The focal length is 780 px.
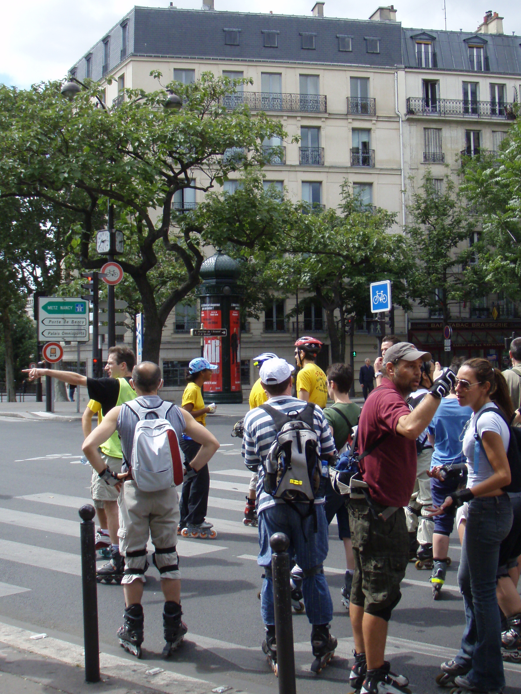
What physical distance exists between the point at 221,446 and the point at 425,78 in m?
34.5

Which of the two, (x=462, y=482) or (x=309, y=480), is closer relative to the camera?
(x=309, y=480)

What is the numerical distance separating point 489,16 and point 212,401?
34.1m

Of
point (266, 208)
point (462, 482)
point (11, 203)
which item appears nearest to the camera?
point (462, 482)

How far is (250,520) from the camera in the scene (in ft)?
28.3

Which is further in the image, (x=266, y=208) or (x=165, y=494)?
(x=266, y=208)

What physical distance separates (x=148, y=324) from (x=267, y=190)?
19.4 ft

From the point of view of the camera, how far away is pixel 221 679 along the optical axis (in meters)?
4.39

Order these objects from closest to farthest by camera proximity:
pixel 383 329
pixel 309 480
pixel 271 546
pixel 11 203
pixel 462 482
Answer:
pixel 271 546 → pixel 309 480 → pixel 462 482 → pixel 383 329 → pixel 11 203

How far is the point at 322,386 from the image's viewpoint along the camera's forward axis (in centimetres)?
731

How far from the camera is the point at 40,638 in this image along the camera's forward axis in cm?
498

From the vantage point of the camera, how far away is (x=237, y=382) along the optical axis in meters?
27.6

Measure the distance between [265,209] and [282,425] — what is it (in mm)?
18475

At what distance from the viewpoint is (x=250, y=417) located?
4726 mm

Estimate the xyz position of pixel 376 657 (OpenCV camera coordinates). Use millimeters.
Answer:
(567, 1514, 3810)

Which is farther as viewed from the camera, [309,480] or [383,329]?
[383,329]

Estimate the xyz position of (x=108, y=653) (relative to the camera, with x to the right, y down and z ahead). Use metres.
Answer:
(-0.92, 1.87, 4.80)

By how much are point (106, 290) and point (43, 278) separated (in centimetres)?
1298

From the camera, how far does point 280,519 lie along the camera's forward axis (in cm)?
446

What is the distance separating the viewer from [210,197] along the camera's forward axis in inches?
887

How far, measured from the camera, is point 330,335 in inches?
1418

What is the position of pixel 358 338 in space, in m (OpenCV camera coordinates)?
(5.30, -0.48, 41.73)

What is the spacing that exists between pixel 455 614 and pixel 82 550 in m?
2.80
